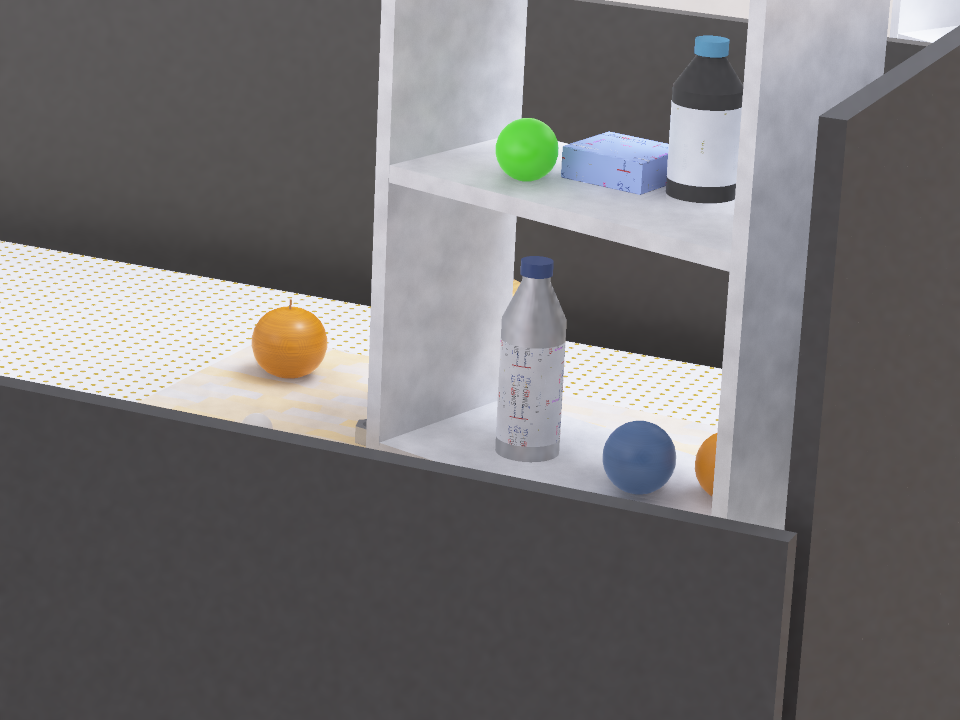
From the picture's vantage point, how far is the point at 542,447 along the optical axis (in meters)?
2.722

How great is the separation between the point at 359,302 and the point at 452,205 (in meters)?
0.567

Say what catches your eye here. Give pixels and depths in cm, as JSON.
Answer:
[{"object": "bottle", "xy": [531, 368], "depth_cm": 269.4}]

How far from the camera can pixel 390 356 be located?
2737mm

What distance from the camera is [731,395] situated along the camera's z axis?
247.8cm

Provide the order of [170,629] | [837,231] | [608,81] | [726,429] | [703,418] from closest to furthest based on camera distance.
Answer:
[837,231]
[170,629]
[726,429]
[703,418]
[608,81]

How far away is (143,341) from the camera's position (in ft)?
10.050

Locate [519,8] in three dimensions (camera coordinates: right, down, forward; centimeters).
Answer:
(3.7, -33.1, 276.5)

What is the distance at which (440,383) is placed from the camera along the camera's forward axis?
110.50 inches

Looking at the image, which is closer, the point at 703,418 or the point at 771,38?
the point at 771,38

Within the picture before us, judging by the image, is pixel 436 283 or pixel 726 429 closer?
pixel 726 429

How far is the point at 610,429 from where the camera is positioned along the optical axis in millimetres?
2820

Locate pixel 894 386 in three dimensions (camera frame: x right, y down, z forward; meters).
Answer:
(0.313, 0.020, 2.216)

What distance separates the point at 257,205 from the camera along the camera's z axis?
3.327 meters

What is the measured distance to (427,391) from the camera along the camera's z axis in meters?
2.794

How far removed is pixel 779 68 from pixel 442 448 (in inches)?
21.49

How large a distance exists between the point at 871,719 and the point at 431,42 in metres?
0.759

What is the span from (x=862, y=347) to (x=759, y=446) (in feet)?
1.387
